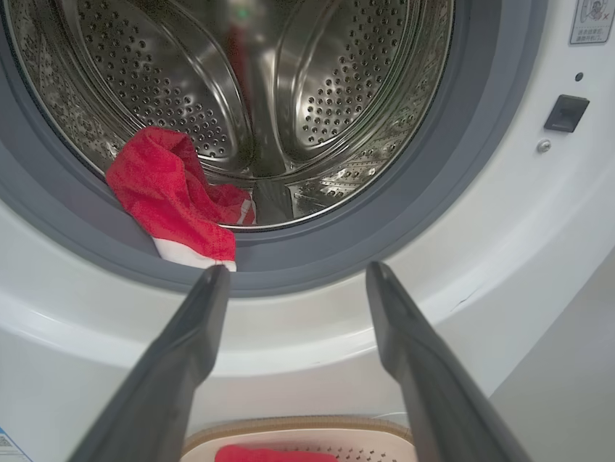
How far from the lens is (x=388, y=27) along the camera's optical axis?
49.3 cm

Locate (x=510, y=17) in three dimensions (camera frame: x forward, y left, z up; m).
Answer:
(0.180, -0.107, 0.112)

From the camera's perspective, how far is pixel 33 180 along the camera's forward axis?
0.211 metres

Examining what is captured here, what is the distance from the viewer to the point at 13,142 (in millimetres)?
203

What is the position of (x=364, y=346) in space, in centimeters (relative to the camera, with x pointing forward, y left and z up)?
(32.8, -5.1, -10.5)

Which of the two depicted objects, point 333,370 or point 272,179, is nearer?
point 333,370

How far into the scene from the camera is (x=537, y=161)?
0.242 meters

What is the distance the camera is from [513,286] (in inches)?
11.60

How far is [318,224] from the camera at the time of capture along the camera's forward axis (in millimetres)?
316

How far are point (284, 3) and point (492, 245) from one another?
1.298 feet

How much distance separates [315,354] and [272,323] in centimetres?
5.2

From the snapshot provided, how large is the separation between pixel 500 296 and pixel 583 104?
15.7 cm

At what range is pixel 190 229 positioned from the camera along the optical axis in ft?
0.909

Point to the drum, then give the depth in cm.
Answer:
[158,73], 48.2 cm

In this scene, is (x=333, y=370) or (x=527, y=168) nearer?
(x=527, y=168)

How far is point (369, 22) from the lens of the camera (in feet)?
1.596

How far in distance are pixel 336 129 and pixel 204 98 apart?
0.719 feet

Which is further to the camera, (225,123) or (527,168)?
(225,123)
